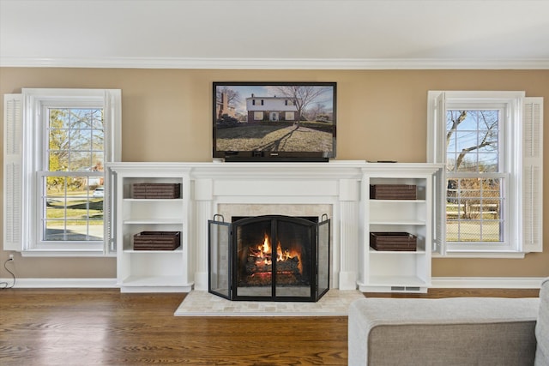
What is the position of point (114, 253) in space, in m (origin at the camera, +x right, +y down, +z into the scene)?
(-1.63, 0.72, 3.63)

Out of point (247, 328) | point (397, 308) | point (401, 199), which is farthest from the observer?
point (401, 199)

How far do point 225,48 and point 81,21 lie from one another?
1211 mm

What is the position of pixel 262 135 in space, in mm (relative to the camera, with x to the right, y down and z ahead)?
(-129, -496, 3676)

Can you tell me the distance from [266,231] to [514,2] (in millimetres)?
2586

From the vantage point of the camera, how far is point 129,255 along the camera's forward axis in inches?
143

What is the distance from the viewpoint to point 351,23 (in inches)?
112

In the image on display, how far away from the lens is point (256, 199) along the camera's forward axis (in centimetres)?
359

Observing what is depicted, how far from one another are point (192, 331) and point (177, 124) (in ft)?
6.83

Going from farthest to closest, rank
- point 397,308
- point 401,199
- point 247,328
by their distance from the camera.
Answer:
point 401,199 > point 247,328 > point 397,308

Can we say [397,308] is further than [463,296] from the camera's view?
No

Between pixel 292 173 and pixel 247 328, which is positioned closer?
pixel 247 328

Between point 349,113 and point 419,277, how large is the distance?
1.85 m

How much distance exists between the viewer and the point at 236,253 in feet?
10.8

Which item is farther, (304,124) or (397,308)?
(304,124)

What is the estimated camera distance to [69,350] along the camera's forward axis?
95.3 inches

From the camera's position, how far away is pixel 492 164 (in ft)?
12.7

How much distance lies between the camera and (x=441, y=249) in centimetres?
356

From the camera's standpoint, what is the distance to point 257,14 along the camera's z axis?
2.69m

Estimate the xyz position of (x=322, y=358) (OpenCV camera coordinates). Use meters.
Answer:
(0.31, 1.14, 2.31)

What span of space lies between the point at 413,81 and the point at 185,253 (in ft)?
9.66

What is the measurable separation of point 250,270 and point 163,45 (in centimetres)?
226

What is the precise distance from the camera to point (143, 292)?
3.56m
